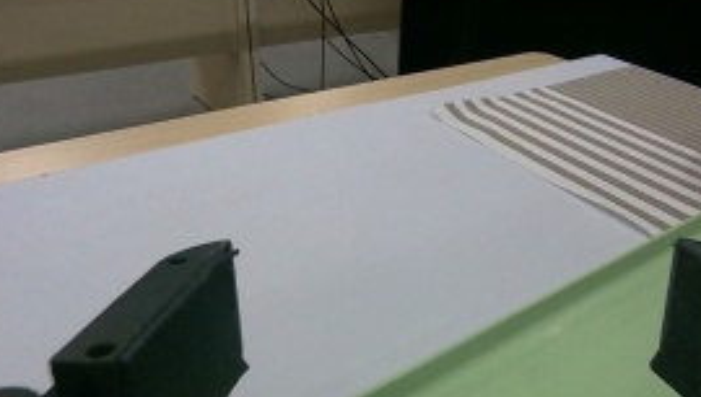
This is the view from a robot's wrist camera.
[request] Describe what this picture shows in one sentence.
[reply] Two dark gripper fingers reach over a table covered in a white sheet, with a striped brown-and-white cloth or mat at the far right and a light green surface at the lower right.
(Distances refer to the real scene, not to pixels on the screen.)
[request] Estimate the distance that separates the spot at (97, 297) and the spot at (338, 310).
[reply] about 12.4 cm
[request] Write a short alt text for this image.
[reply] Dark gripper fingers above a white-covered table with a striped mat and a green surface.
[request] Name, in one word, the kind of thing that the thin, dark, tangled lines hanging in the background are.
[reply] Cables
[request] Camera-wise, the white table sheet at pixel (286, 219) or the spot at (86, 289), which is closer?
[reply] the spot at (86, 289)
